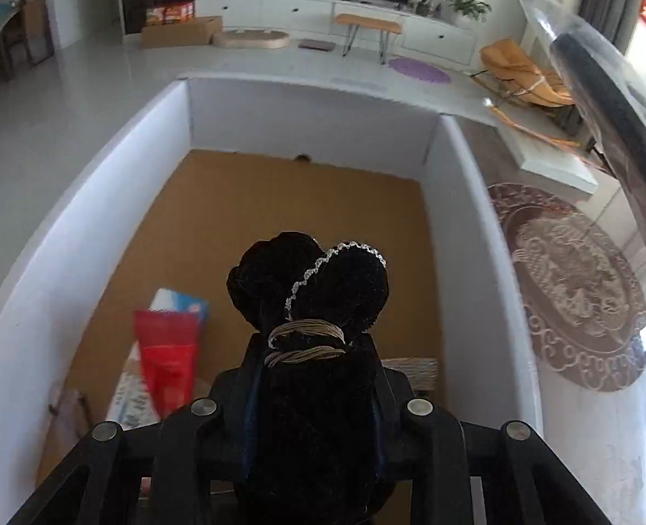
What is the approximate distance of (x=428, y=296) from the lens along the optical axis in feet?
0.949

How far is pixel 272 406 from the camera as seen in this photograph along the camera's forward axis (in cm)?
8.5

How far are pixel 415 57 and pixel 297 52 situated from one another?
1023mm

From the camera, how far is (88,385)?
193 mm

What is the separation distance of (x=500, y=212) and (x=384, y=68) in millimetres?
2196

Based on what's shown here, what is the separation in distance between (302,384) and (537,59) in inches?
122.88

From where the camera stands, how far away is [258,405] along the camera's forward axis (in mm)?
86

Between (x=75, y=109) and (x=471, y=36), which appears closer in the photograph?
(x=75, y=109)

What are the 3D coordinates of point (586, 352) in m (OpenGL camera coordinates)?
(0.294, -0.099, -0.277)

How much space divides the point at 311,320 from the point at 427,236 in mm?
257

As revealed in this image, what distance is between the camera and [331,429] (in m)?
0.080

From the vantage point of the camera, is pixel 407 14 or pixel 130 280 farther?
pixel 407 14

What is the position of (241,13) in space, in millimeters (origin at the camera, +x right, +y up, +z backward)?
(-668, 2115, -2197)

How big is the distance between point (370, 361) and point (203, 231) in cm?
25.2

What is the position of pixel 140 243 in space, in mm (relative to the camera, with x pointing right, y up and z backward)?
(-173, 18, -284)

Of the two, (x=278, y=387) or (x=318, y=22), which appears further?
(x=318, y=22)

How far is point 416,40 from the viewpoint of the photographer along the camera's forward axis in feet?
7.409

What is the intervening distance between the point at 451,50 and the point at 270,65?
1563mm

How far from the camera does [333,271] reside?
11.1cm

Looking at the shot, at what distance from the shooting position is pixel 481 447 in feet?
0.227

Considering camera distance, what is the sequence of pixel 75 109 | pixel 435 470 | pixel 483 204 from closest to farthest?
pixel 435 470 → pixel 483 204 → pixel 75 109

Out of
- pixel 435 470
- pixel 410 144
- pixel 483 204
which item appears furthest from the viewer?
pixel 410 144

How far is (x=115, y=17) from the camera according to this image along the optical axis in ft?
9.319
